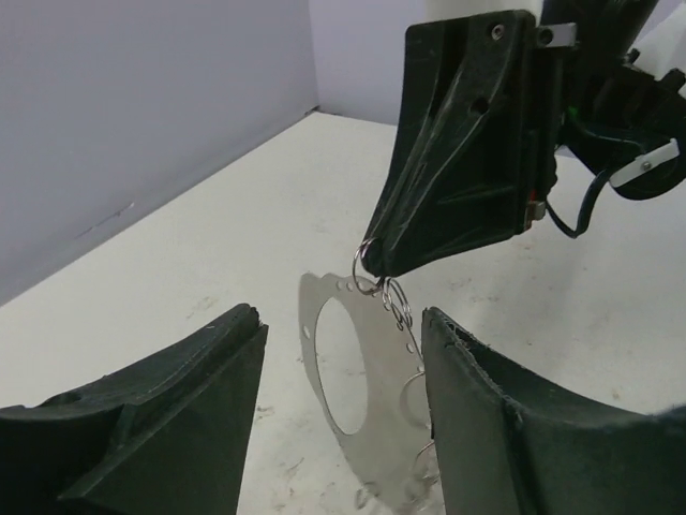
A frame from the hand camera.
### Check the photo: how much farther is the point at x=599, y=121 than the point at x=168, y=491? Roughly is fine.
0.20 metres

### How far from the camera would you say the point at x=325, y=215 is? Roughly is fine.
0.63 metres

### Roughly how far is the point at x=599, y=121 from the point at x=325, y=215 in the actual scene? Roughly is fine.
0.39 metres

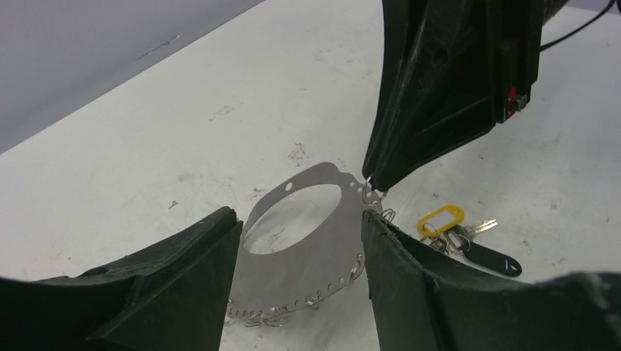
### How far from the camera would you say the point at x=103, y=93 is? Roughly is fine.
0.51 metres

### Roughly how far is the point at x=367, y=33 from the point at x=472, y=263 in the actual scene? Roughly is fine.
0.42 metres

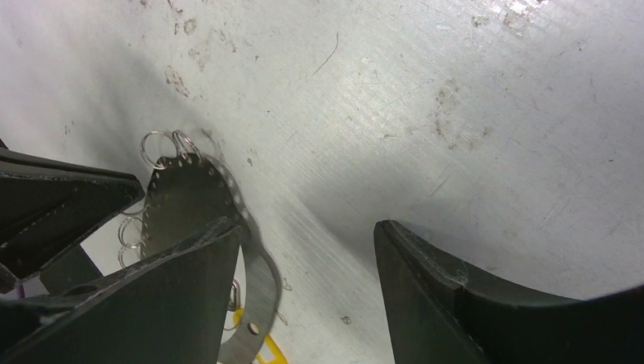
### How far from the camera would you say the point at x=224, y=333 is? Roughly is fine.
0.24 metres

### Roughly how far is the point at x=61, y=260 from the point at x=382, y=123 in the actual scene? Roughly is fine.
0.39 metres

